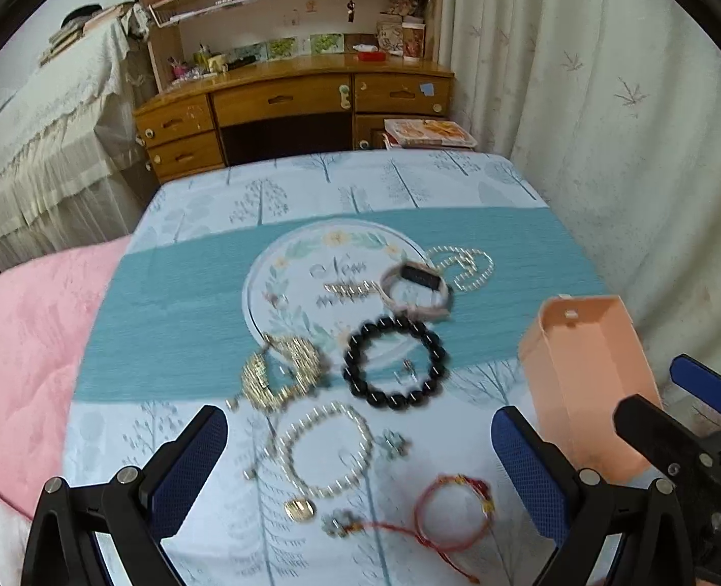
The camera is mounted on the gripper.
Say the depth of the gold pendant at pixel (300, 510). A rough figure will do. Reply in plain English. I'd say 19cm.
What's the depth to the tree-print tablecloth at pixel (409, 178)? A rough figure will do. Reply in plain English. About 46cm from the camera.
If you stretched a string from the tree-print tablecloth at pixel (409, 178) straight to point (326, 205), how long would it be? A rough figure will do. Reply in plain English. Around 14cm, point to point.
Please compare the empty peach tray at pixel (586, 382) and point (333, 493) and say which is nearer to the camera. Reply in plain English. Point (333, 493).
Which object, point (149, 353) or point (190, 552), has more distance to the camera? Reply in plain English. Point (149, 353).
